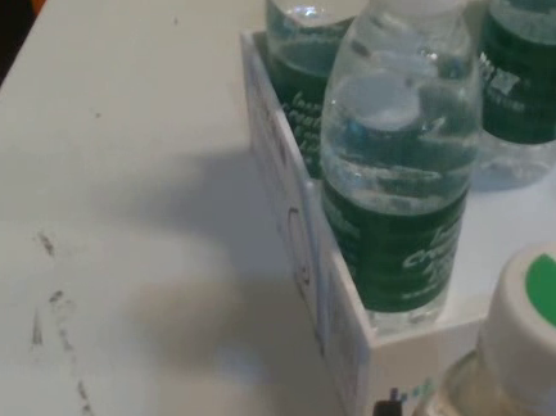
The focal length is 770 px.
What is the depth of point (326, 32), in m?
0.326
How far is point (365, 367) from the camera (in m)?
0.287
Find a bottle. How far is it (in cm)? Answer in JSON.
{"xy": [402, 103], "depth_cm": 25.8}
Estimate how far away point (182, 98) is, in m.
0.474
